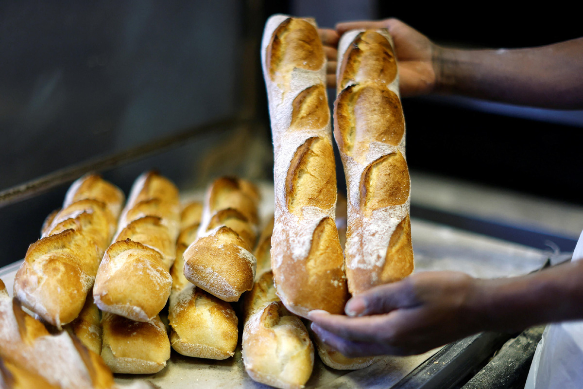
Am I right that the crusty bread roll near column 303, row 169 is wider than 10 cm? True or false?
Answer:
false
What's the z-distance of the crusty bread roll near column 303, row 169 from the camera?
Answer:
77.4 cm or so.
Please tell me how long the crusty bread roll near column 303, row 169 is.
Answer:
It's 35.0 cm long.
